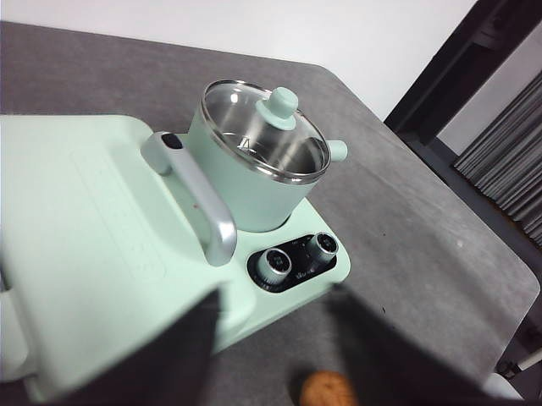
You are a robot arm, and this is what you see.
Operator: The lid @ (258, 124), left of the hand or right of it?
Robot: Left.
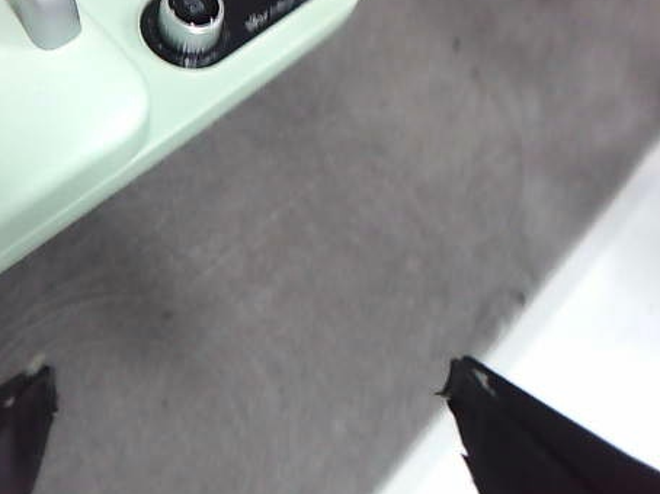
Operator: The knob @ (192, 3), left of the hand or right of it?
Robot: Left.
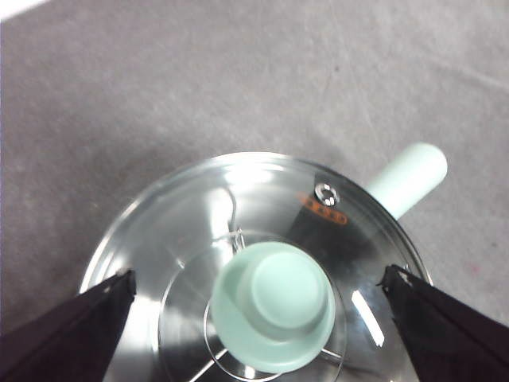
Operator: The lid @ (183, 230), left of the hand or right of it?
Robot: Left.
